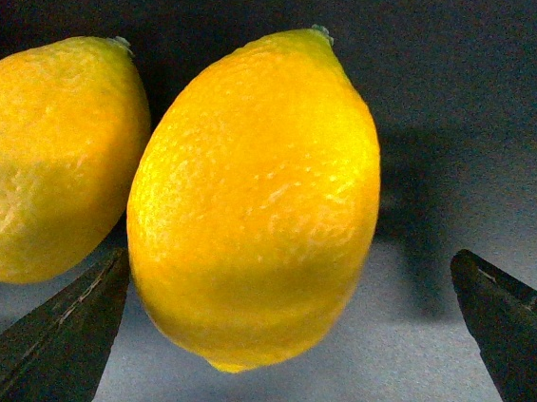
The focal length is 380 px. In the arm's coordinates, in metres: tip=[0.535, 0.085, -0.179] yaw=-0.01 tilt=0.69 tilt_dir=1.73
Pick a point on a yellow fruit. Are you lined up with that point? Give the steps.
Yellow fruit: at (44, 156)
Where the gripper would land if lowered straight down: (287, 263)
Gap right in the picture ≈ -0.058 m
Gap up in the picture ≈ 0.025 m
Picture right, in the arm's axes = (cos(yaw), sin(yaw)) = (cos(-0.01), sin(-0.01)) = (1.000, -0.010)
Picture up, in the arm's axes = (-sin(yaw), cos(yaw)) = (0.010, 1.000)
Move = gap right · picture right + gap up · picture up = -0.058 · (1.000, -0.010) + 0.025 · (0.010, 1.000) = (-0.058, 0.026) m
Goal = tip + move = (0.535, 0.085) + (-0.058, 0.026) = (0.477, 0.111) m
Length of the move = √((-0.058)² + 0.026²) = 0.064 m
Lined up (within 0.02 m)? 0.064 ≥ 0.02, so no
